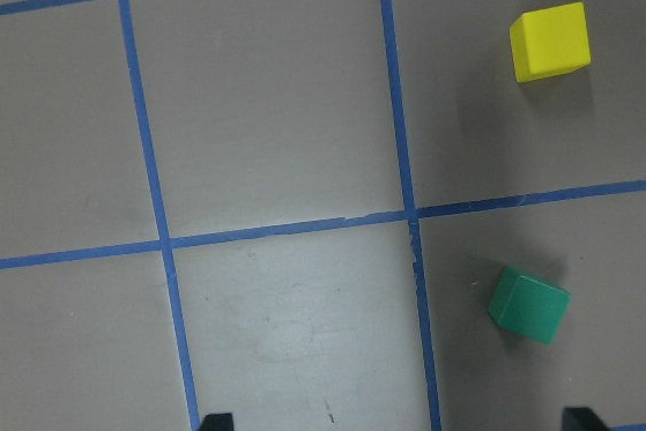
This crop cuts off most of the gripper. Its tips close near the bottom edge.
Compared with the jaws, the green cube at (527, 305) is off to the right.
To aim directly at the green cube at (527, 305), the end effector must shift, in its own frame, down.
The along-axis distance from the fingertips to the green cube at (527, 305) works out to 11.8 inches.
